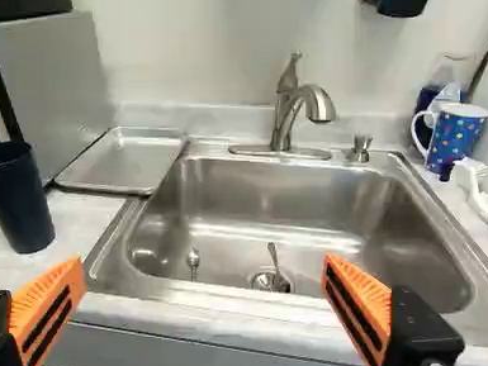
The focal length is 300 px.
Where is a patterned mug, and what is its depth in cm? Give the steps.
Pixel: (460, 120)
Opposite edges: (441, 107), (465, 154)
Size in the image = √((465 - 441)² + (154 - 107)²) = 53 px
Actual size ≈ 11.5 cm
Distance = focal length × actual size / size in the image = 300 × 11.5 / 53 = 65.1 cm
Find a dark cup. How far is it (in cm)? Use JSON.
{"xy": [4, 171], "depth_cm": 41.0}
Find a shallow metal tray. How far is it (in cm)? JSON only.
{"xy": [131, 158], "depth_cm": 77.3}
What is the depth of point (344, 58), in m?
0.75
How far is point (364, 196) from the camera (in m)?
0.73
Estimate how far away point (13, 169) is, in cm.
41.6
